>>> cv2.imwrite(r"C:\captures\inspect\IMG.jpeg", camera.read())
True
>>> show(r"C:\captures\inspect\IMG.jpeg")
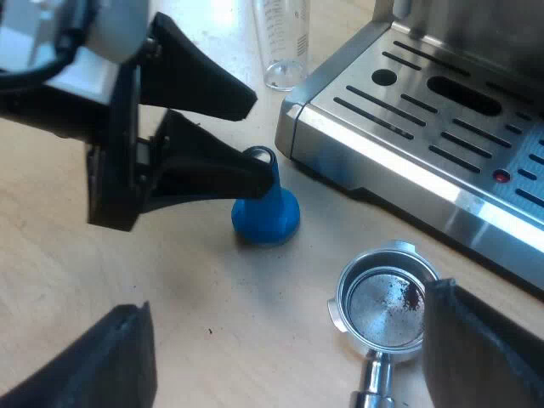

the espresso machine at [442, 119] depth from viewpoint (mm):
363
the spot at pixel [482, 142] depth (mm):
349
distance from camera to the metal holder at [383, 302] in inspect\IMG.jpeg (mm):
298
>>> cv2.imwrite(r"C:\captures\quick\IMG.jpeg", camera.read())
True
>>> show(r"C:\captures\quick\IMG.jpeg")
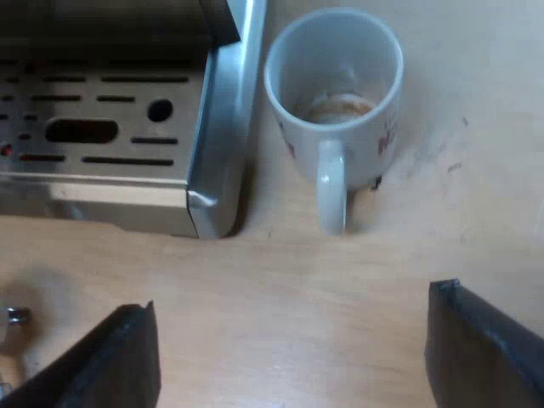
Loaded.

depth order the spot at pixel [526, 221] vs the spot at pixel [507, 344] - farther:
spot at pixel [526, 221]
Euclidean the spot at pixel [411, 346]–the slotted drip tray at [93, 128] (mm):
266
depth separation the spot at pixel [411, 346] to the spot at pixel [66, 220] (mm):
71
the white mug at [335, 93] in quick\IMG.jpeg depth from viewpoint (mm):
389
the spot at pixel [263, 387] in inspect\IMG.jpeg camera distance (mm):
321
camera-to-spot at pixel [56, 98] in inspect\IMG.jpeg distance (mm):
239
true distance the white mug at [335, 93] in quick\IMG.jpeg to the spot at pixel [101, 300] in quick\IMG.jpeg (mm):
232
